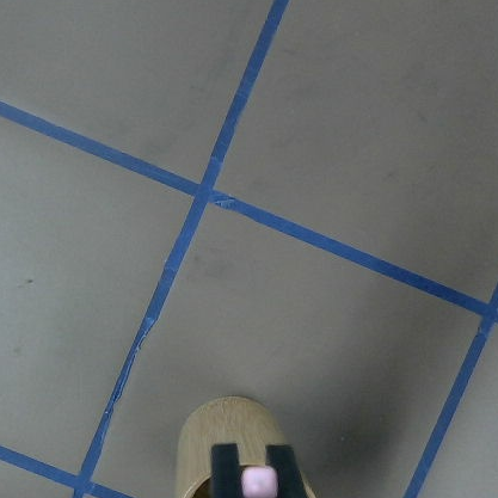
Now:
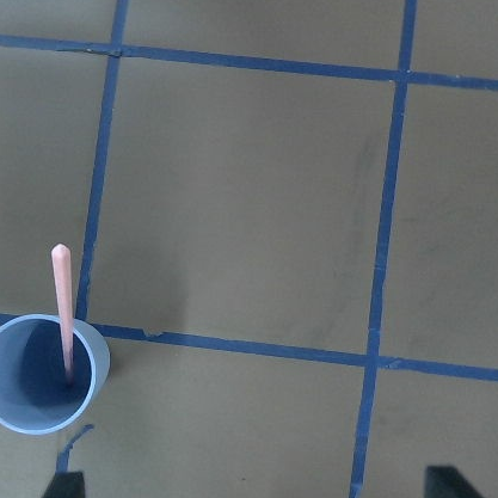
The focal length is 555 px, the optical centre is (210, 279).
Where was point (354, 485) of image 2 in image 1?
[147, 319]
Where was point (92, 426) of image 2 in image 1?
out of view
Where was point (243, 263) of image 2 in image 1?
[94, 44]
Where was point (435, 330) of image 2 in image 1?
[280, 178]
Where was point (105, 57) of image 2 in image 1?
out of view
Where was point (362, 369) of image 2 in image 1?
[191, 198]
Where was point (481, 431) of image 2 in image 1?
[296, 299]
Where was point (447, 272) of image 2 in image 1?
[311, 121]
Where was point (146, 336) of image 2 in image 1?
out of view
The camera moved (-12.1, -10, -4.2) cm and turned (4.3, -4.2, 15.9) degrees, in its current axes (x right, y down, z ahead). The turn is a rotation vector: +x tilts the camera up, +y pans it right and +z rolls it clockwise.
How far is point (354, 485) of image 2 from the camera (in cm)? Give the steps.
Match in image 1: (147, 319)
Lens distortion: small
Corrected for the turn = (147, 319) rotated by (-4.3, 4.2, -15.9) degrees = (206, 371)
Disparity in x = 206 - 354 = -148 px
Pixels from centre = 206 - 210 = -4 px
Depth = (focal length * move right - pixels from centre * move ahead) / disparity = (555 * (-12.1) - (-4) * (-4.2)) / (-148) = (-6715.5 - 16.8) / (-148) = -6732.3 / (-148) = 45.5 cm
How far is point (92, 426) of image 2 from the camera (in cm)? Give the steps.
Match in image 1: out of view, so can't triangulate
Depth ≈ 46.5 cm
